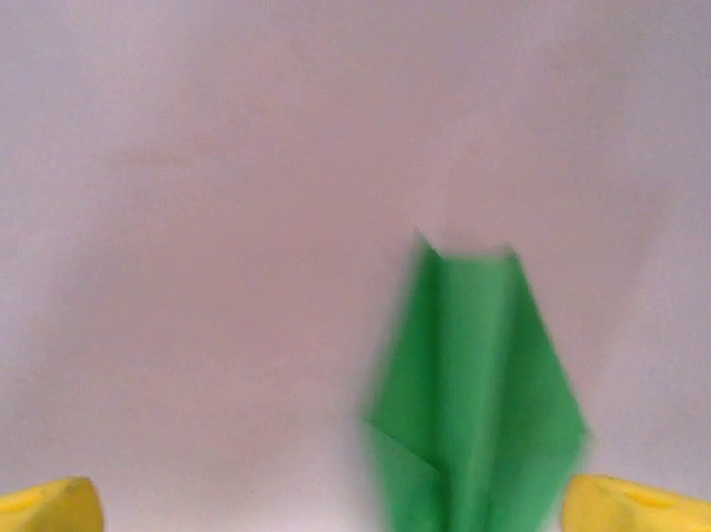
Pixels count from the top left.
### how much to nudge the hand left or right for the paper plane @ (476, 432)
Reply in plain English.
Should be 72 mm to the right.

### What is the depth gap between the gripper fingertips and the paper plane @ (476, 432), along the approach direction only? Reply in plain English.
I'd say 128 mm.

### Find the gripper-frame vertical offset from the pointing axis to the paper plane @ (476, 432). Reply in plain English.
Move the gripper 87 mm down.

